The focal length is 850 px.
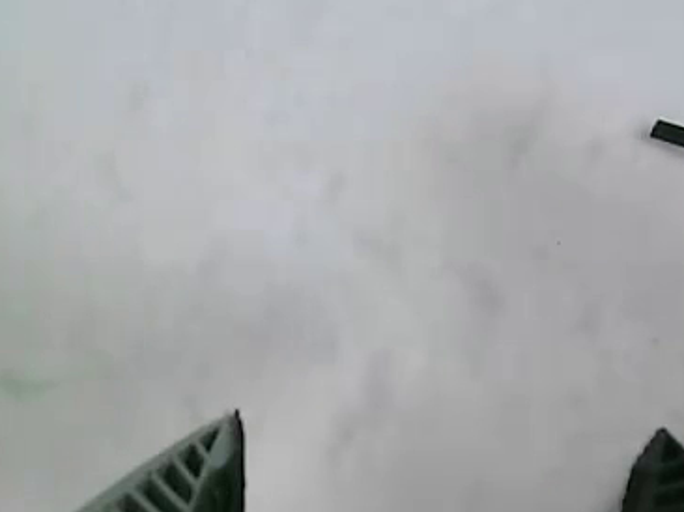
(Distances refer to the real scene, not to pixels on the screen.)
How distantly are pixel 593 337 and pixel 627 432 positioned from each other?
0.81 inches

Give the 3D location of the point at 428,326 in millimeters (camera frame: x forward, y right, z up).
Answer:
(181, 18, -15)

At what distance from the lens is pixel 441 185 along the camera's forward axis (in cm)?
18.8

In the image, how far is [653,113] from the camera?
19.6cm

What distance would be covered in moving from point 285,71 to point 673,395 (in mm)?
108

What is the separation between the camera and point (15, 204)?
7.03 inches

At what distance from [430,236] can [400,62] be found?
4.0cm

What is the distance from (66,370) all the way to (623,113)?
13.3 centimetres

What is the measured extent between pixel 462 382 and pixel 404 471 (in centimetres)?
2.2

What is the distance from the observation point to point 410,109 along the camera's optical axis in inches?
7.54

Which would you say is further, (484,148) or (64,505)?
(484,148)

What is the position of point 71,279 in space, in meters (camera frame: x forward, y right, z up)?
(0.176, -0.057, -0.005)

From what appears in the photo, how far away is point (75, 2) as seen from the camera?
0.624 ft

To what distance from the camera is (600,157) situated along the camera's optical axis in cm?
19.3

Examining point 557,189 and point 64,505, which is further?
point 557,189

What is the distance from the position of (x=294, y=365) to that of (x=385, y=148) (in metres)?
0.05

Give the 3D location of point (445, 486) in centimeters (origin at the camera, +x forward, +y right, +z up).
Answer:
(17.5, 2.1, -4.7)

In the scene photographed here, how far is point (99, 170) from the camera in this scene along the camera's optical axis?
0.18m

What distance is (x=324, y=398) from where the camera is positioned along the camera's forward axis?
0.18 m

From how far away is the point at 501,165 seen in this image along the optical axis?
0.625 feet
